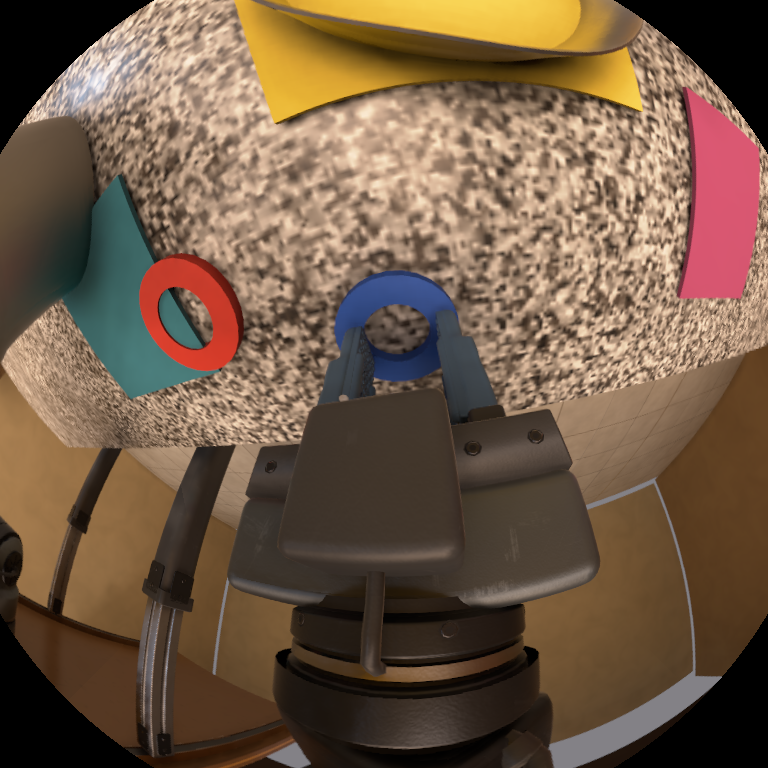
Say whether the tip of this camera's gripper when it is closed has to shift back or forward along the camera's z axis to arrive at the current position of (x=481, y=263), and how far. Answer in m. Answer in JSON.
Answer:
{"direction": "back", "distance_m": 0.025}

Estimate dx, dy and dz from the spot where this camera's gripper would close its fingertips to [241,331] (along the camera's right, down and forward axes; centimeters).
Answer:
(-10.6, -0.8, 0.4)

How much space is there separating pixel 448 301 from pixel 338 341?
69 millimetres

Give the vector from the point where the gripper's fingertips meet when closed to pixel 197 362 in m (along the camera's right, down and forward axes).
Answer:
(-0.154, 0.010, 0.016)

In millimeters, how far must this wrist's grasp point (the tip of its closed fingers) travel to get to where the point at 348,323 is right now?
33

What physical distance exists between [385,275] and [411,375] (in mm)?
70

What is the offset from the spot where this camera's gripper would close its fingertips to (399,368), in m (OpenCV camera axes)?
(-0.001, 0.017, 0.017)

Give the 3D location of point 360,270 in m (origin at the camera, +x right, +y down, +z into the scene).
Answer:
(-0.013, -0.061, 0.137)

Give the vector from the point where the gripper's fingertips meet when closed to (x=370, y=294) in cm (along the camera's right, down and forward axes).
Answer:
(-1.8, -2.1, -1.7)

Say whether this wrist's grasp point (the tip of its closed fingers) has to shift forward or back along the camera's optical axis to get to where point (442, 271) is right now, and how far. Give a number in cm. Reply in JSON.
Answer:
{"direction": "back", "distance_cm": 2.0}

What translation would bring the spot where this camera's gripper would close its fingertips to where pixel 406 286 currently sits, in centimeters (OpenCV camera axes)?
(0.1, -2.4, -2.1)

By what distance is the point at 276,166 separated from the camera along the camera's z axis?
0.095m

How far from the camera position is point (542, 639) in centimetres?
180.2

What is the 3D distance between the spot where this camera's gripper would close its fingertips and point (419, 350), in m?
0.017

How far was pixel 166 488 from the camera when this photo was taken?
2.627 m

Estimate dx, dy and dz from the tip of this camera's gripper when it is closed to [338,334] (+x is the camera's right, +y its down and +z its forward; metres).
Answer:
(-0.038, -0.003, 0.001)

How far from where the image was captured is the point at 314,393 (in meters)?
0.203

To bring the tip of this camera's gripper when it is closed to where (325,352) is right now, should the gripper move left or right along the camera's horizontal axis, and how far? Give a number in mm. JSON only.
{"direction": "left", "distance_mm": 50}

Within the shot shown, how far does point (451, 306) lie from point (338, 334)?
0.067 meters

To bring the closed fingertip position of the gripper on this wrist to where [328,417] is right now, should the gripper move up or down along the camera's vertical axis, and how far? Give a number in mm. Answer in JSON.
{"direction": "down", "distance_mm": 34}
